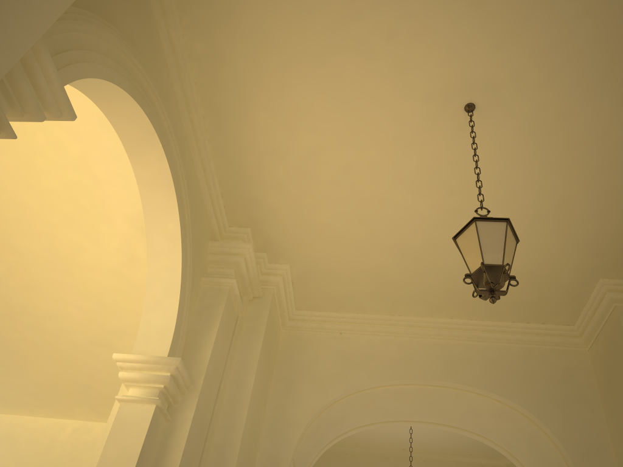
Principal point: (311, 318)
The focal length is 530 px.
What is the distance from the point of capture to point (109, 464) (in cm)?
468

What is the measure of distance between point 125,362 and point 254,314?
224cm

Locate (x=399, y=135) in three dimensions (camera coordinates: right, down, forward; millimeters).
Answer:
(927, -1932, 5617)

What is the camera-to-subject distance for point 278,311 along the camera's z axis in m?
7.80

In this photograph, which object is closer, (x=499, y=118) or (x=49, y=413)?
(x=499, y=118)

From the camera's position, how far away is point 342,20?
189 inches

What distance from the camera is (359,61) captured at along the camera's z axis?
16.6 feet

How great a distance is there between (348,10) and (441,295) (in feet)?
13.1

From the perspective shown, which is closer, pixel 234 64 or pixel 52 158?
pixel 234 64

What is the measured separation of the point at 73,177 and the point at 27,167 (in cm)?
58

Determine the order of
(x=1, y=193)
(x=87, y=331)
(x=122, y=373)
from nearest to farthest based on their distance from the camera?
(x=122, y=373), (x=1, y=193), (x=87, y=331)

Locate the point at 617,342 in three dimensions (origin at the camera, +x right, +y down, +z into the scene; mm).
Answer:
(3873, 298, 6737)

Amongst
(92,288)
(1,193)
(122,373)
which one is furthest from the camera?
(92,288)

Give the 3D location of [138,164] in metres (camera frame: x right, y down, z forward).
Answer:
(-1.64, -1.46, 5.05)

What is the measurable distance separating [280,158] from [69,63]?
288 centimetres

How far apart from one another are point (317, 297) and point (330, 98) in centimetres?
311

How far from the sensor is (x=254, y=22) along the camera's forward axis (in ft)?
16.1

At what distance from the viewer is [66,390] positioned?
11388 mm

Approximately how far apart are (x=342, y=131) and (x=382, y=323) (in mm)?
3175

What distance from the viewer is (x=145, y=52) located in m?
4.59

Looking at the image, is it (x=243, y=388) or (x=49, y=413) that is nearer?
(x=243, y=388)

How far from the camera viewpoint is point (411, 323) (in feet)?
26.0

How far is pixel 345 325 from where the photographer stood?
8.01 metres
